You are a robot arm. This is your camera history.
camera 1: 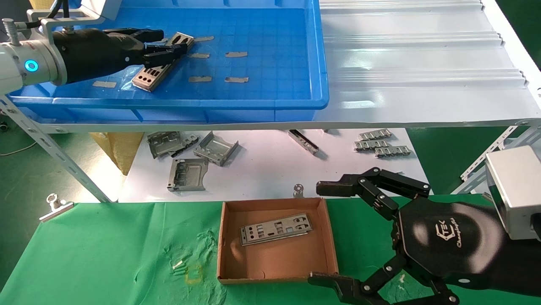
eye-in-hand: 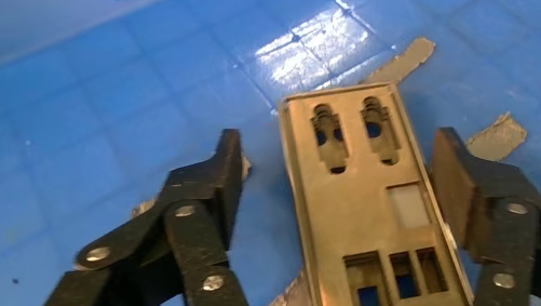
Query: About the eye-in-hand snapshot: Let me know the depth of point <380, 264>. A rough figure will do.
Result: The camera is 0.16 metres from point <380, 264>.
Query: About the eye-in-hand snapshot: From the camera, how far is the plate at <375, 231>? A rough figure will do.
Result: It's roughly 0.17 metres from the lens.
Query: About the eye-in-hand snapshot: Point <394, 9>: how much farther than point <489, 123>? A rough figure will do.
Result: Point <394, 9> sits 0.05 metres further back.
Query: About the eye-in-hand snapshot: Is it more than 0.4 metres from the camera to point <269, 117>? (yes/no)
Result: No
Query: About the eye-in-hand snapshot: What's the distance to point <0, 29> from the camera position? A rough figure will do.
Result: Approximately 0.25 metres.
